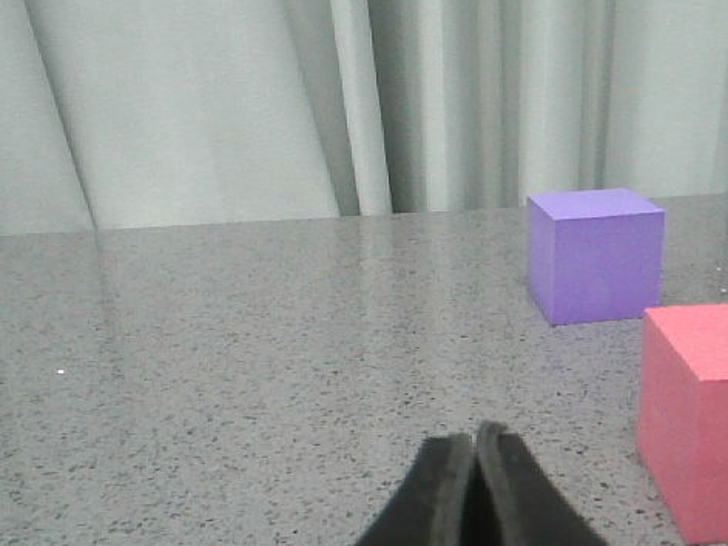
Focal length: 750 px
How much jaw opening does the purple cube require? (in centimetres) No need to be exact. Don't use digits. Eight centimetres
